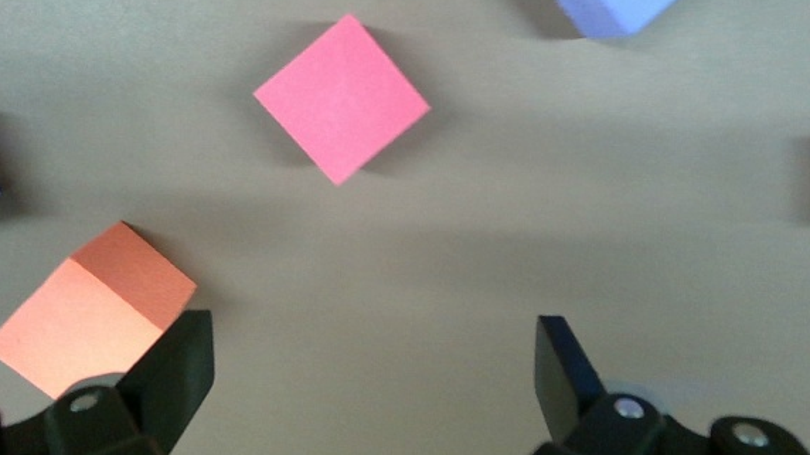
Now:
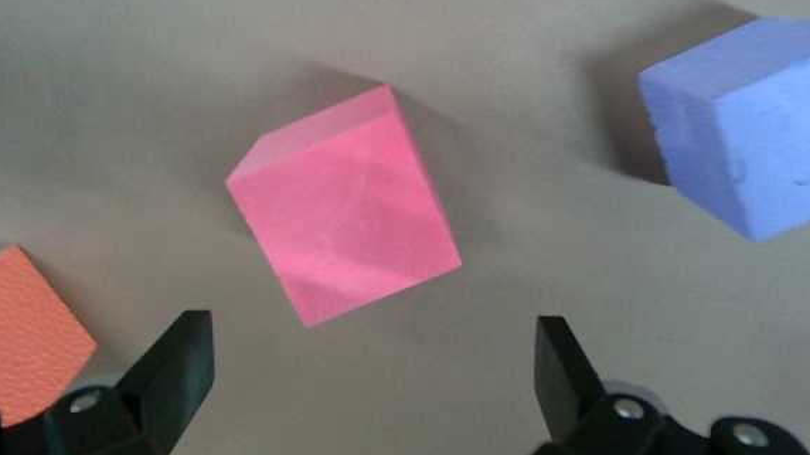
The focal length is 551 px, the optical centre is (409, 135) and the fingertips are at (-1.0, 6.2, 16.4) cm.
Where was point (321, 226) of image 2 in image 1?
[325, 106]
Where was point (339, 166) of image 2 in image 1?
[325, 62]
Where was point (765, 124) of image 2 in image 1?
out of view
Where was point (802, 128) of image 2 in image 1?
out of view
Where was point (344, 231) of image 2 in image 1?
[342, 106]
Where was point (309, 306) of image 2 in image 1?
[333, 167]
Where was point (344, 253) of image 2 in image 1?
[346, 122]
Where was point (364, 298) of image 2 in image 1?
[369, 151]
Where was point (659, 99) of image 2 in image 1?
out of view
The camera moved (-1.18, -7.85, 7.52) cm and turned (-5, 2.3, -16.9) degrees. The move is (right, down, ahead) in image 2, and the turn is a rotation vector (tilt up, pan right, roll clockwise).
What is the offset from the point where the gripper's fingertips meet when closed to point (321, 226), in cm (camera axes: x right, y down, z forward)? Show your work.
Same point in image 1: (325, 106)
Lens distortion: small
Without the rotation = (325, 106) rotated by (5, -2.3, 16.9) degrees = (321, 31)
Disparity in y = 31 - 226 = -195 px
Pixels from centre = 31 - 135 = -104 px
Depth = (focal length · move down - pixels from centre · move ahead) / disparity = (551 · (-7.85) - (-104) · 7.52) / (-195) = (-4325.35 - (-782.08)) / (-195) = -3543.27 / (-195) = 18.2 cm
Right of the camera = (x - centre x) · depth / focal length = (321 - 409) · 18.2 / 551 = -2.9 cm
Down from the camera = (y - centre y) · depth / focal length = (226 - 135) · 18.2 / 551 = 3.0 cm
Offset = (right, down, depth) - fingertips = (-2.9, 3.0, 18.2) - (-1.0, 6.2, 16.4) = (-1.9, -3.2, 1.8) cm
Would the fingertips close on that exact spot? no
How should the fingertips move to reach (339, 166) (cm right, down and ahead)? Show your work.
Same point in image 1: (325, 62)
Lens distortion: small
Without the rotation = (325, 62) rotated by (5, -2.3, 16.9) degrees = (334, -13)
Disparity in y = -13 - 166 = -179 px
Pixels from centre = -13 - 135 = -148 px
Depth = (focal length · move down - pixels from centre · move ahead) / disparity = (551 · (-7.85) - (-148) · 7.52) / (-179) = (-4325.35 - (-1112.96)) / (-179) = -3212.39 / (-179) = 17.9 cm
Right of the camera = (x - centre x) · depth / focal length = (339 - 409) · 17.9 / 551 = -2.3 cm
Down from the camera = (y - centre y) · depth / focal length = (166 - 135) · 17.9 / 551 = 1.0 cm
Offset = (right, down, depth) - fingertips = (-2.3, 1.0, 17.9) - (-1.0, 6.2, 16.4) = (-1.3, -5.2, 1.5) cm
Would the fingertips close on that exact spot? no
